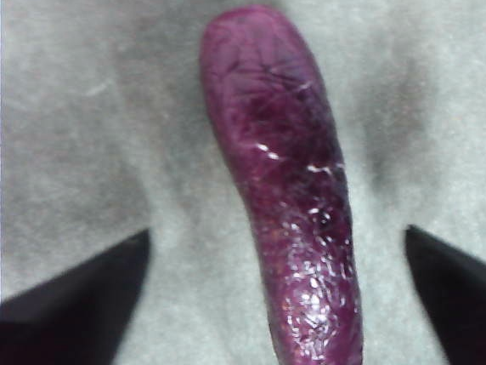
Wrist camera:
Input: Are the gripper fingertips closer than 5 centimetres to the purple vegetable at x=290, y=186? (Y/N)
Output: Y
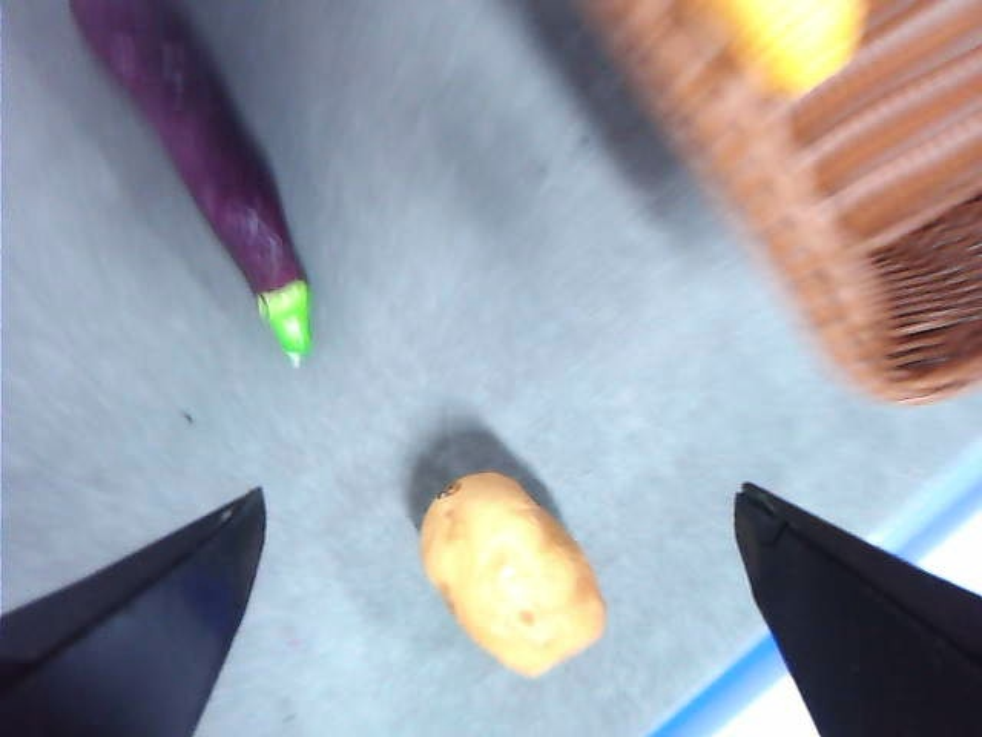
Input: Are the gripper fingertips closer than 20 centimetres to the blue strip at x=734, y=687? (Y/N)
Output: N
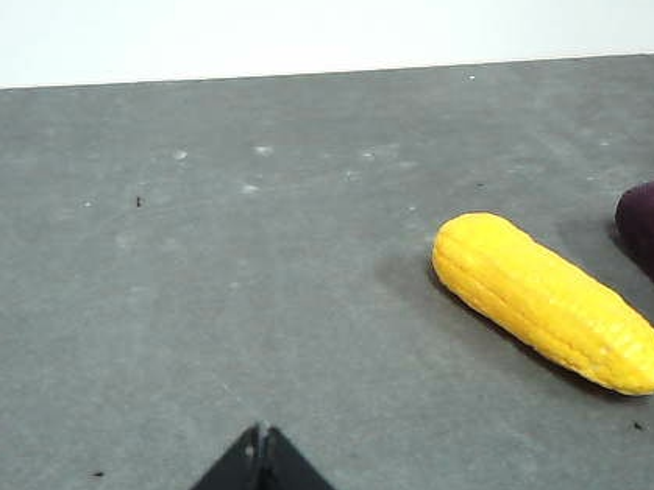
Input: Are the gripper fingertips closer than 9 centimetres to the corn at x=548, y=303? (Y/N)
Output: N
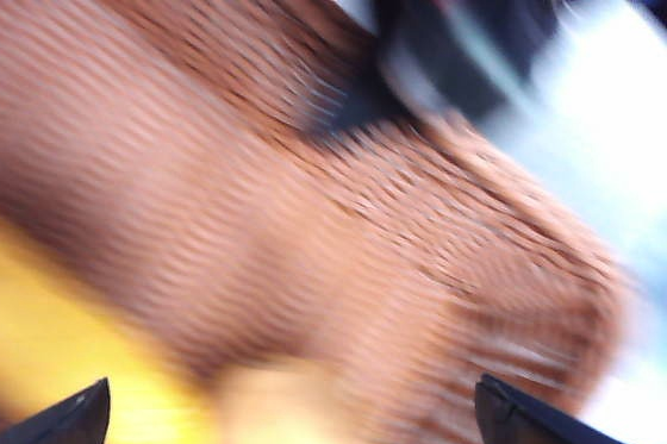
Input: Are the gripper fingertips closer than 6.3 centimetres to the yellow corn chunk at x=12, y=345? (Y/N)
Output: N
